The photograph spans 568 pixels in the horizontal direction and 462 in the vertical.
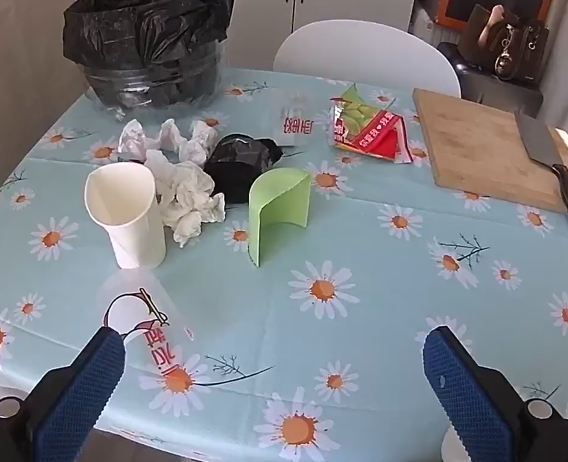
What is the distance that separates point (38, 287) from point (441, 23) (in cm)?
138.4

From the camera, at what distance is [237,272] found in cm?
35.5

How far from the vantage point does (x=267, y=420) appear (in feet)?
0.87

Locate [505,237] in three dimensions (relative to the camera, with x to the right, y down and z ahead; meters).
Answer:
(0.279, 0.009, 0.409)

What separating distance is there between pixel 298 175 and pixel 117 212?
0.17m

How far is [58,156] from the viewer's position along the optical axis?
17.85 inches

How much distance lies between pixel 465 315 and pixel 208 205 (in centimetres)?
28.6

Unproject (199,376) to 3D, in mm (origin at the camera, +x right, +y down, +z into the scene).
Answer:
(-69, 120, 285)

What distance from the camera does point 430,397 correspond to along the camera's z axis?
0.28m

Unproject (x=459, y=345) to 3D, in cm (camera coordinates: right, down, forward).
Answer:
(5.1, 3.3, 9.6)

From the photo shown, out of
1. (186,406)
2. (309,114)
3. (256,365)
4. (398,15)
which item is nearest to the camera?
(186,406)

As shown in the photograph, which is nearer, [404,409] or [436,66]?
[404,409]

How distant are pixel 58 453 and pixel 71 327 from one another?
28.1cm

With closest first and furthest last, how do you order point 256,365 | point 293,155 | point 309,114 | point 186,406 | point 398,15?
point 186,406
point 256,365
point 293,155
point 309,114
point 398,15

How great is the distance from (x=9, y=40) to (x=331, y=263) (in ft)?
2.47

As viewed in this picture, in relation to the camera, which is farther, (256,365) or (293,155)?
(293,155)

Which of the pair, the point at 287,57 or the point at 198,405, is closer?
the point at 198,405

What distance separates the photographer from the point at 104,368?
0.301 feet

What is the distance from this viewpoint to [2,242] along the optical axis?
350 mm

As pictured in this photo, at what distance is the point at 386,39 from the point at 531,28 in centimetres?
67.1

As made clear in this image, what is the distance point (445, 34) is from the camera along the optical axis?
115.9 centimetres

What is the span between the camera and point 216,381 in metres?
0.28

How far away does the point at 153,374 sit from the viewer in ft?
0.92
